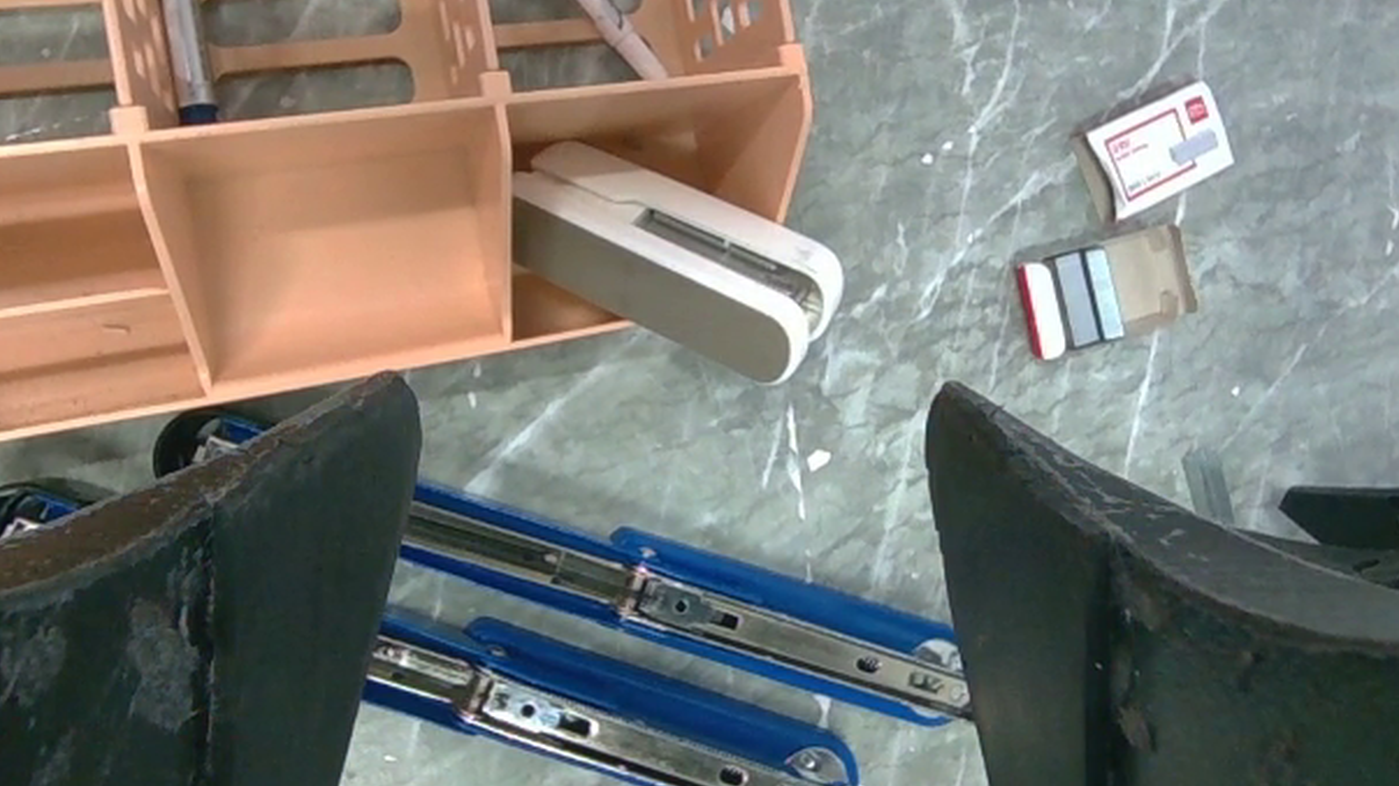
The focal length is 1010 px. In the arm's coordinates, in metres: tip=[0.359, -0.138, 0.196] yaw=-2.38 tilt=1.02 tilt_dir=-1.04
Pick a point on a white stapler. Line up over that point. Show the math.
White stapler: at (687, 265)
Where the gripper would land: (490, 379)
Error right in the picture ~ 0.043 m
Error up in the picture ~ 0.032 m
Picture right, in the arm's axes = (cos(yaw), sin(yaw)) = (cos(-2.38), sin(-2.38)) = (-0.724, -0.690)
Picture up, in the arm's axes = (-sin(yaw), cos(yaw)) = (0.690, -0.724)
Move = error right * picture right + error up * picture up = 0.043 * (-0.724, -0.690) + 0.032 * (0.690, -0.724) = (-0.009, -0.053) m
Target = tip + move = (0.359, -0.138) + (-0.009, -0.053) = (0.350, -0.191) m
Distance to move = sqrt((-0.009)**2 + (-0.053)**2) = 0.054 m
Lined up to begin with (within 0.02 m)? 0.054 >= 0.02, so no
